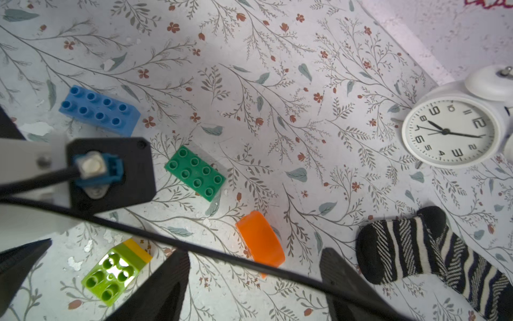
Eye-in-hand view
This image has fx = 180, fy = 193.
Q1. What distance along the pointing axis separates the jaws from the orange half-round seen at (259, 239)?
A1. approx. 2.9 in

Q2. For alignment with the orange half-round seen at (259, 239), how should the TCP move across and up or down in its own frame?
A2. right by 0.2 in, down by 2.8 in

